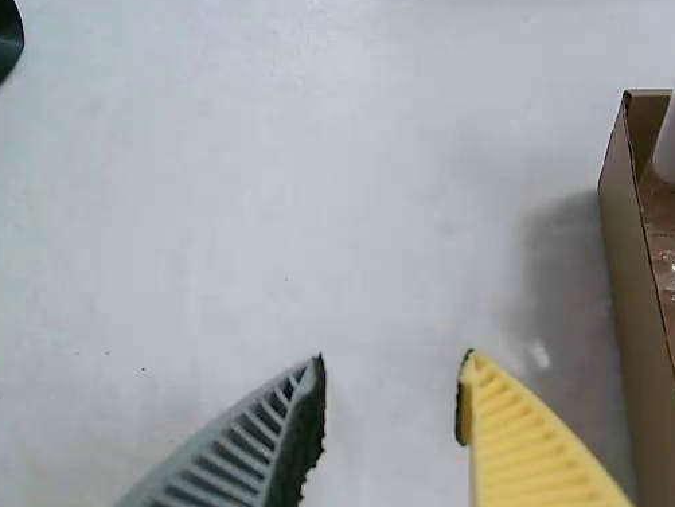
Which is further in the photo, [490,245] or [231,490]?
[490,245]

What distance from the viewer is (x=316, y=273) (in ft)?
0.825

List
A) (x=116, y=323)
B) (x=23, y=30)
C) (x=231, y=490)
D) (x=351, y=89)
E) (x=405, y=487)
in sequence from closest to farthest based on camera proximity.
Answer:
(x=231, y=490) < (x=405, y=487) < (x=116, y=323) < (x=351, y=89) < (x=23, y=30)

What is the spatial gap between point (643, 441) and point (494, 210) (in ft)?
0.375

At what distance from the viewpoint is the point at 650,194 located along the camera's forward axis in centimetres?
21.6

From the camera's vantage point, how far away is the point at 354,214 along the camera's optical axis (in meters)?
0.270

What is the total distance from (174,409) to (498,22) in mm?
279

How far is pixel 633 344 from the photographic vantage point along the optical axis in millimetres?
192

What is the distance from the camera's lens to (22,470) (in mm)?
215

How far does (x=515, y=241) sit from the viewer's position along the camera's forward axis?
0.818 ft

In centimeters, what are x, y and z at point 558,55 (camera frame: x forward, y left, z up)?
(32.6, -12.1, 10.8)

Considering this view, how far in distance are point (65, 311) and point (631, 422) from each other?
218 mm

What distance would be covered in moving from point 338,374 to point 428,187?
100mm

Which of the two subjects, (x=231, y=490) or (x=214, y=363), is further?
(x=214, y=363)

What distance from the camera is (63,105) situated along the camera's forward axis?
1.152ft

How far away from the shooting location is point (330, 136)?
0.306 m

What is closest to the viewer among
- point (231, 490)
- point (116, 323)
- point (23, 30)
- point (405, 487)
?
point (231, 490)

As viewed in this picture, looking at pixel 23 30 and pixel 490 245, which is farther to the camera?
pixel 23 30

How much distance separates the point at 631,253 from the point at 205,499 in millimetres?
166

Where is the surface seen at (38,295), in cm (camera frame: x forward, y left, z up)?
(26.3, 12.5, -1.7)

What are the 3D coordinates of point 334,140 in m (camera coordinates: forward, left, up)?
(0.304, 0.002, 0.057)

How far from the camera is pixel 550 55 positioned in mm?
327

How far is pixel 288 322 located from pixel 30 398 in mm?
98
